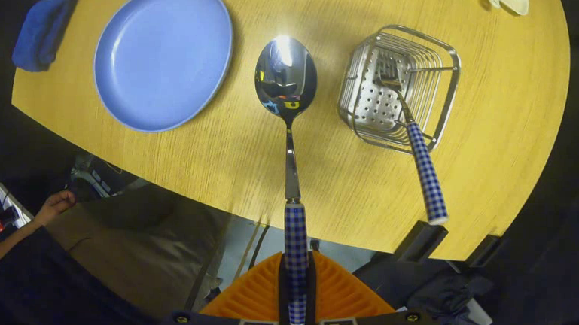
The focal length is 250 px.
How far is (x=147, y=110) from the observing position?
0.272 metres

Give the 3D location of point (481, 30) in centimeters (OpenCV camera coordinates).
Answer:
(25.4, -20.2, 20.4)

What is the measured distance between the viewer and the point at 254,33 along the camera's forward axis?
9.56 inches

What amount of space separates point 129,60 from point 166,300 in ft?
1.207

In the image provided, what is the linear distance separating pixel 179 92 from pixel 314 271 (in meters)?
0.262

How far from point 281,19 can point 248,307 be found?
0.294 meters

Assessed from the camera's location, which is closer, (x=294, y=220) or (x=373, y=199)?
(x=294, y=220)

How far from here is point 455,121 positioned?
257mm

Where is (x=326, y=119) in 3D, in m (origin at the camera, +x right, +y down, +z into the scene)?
(0.042, -0.055, 0.273)

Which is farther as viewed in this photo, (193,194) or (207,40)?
(193,194)

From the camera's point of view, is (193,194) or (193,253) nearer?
(193,194)

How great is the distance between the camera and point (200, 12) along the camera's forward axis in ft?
0.742

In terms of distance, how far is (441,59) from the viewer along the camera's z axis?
23.0 centimetres

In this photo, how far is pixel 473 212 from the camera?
30.0 centimetres

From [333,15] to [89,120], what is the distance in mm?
394

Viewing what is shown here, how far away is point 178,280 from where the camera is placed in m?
0.306

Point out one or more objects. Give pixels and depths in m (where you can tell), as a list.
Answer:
- blue plate (163, 56): 0.250 m
- fork (410, 134)
- wire cutlery holder (400, 85)
- spoon (287, 104): 0.166 m
- blue cloth (45, 25)

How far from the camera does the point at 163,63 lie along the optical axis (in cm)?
25.3
